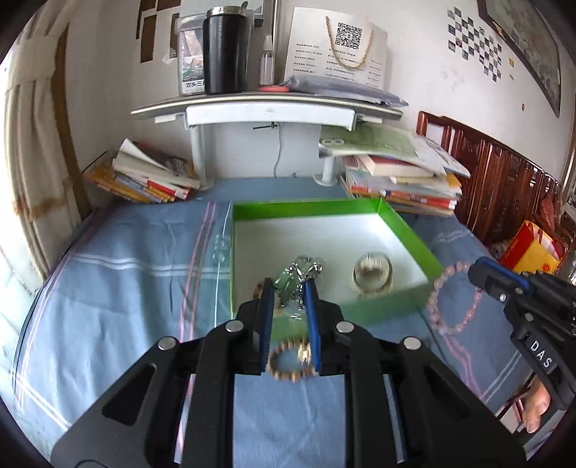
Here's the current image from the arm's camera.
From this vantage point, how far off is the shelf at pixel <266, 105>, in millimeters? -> The camera is 271 millimeters from the shelf at pixel <266, 105>.
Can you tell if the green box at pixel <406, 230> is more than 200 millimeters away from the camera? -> Yes.
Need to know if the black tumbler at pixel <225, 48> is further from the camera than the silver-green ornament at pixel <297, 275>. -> Yes.
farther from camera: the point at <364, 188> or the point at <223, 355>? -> I'd go with the point at <364, 188>.
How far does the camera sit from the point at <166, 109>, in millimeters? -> Its depth is about 256 millimeters.
